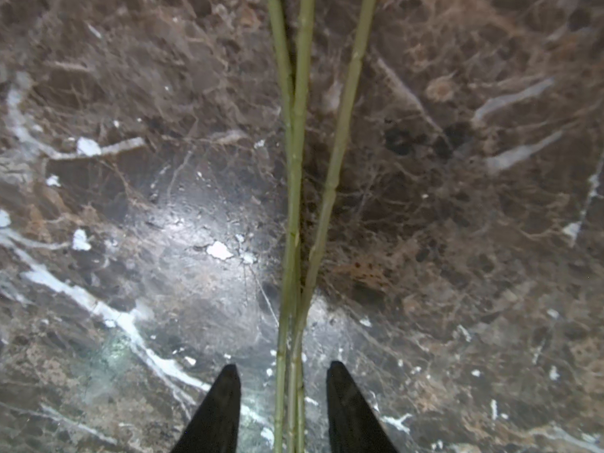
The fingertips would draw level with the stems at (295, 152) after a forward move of 0.035 m.
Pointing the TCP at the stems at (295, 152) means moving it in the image up.
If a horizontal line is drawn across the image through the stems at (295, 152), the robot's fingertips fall below it.
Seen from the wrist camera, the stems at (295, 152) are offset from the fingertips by 0.004 m to the right.
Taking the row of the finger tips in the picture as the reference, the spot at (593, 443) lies below it.
